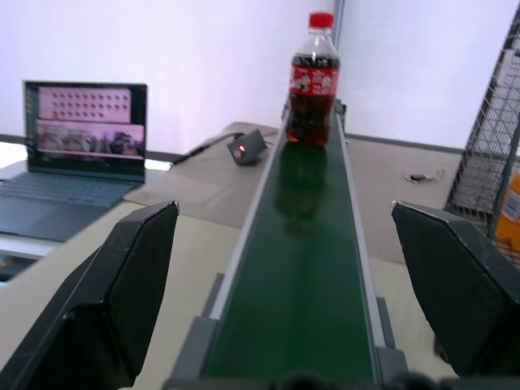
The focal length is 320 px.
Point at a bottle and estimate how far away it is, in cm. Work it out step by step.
Location: (313, 82)
Endpoints: (290, 75), (337, 81)
Span in pixels = sqrt((337 - 290)**2 + (81 - 75)**2) = 47 px
Physical span ~ 5.6 cm
Distance = focal length * physical span / span in pixels = 320 * 5.6 / 47 = 38.1 cm
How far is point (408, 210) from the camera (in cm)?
9.4
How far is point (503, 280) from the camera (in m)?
0.061
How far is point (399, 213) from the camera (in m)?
0.099
